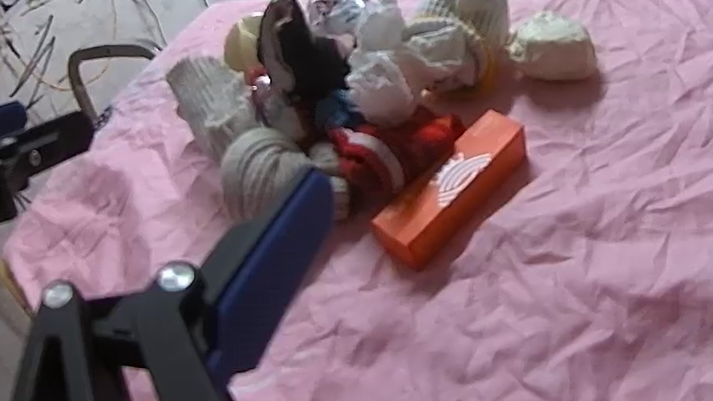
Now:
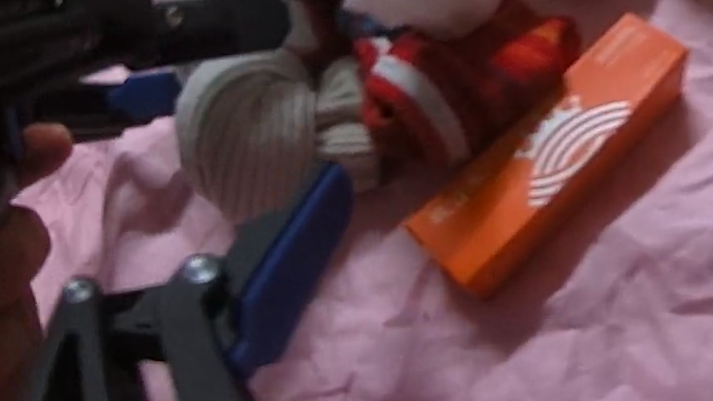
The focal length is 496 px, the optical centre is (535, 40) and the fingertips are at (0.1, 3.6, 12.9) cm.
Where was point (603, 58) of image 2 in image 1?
[476, 134]
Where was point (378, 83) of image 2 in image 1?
[353, 147]
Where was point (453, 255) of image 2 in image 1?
[398, 233]
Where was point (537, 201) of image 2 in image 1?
[443, 203]
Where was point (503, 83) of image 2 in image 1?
[421, 146]
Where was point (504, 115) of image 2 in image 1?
[423, 162]
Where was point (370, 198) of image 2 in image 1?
[343, 224]
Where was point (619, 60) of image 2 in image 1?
[485, 134]
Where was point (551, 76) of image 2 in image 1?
[447, 143]
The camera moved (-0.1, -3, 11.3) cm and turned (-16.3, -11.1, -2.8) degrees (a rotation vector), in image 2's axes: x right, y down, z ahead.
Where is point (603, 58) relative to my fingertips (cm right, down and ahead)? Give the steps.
Match in image 1: (476, 134)
Lens distortion: small
Corrected for the turn = (476, 134) rotated by (16.3, 11.1, 2.8) degrees = (572, -9)
Parallax in y = -9 - 58 = -67 px
Pixels from centre = -9 - 40 = -49 px
Depth = (focal length · move down - pixels from centre · move ahead) / parallax = (496 · (-3) - (-49) · 11.3) / (-67) = (-1488 - (-553.7)) / (-67) = -934.3 / (-67) = 13.9 cm
Right of the camera = (x - centre x) · depth / focal length = (603 - 535) · 13.9 / 496 = 1.9 cm
Down from the camera = (y - centre y) · depth / focal length = (58 - 40) · 13.9 / 496 = 0.5 cm
Offset = (right, down, depth) - fingertips = (1.9, 0.5, 13.9) - (0.1, 3.6, 12.9) = (1.8, -3.1, 1.0) cm
Would closing now pinch that exact spot? no
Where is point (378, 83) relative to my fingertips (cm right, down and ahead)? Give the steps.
Match in image 1: (353, 147)
Lens distortion: too large to triangulate
Estimated depth ≈ 12.6 cm
Right of the camera ≈ -4.1 cm
Down from the camera ≈ 1.2 cm
Offset = (right, down, depth) - fingertips = (-4.1, 1.2, 12.6) - (0.1, 3.6, 12.9) = (-4.2, -2.4, -0.3) cm
Would closing now pinch that exact spot? no
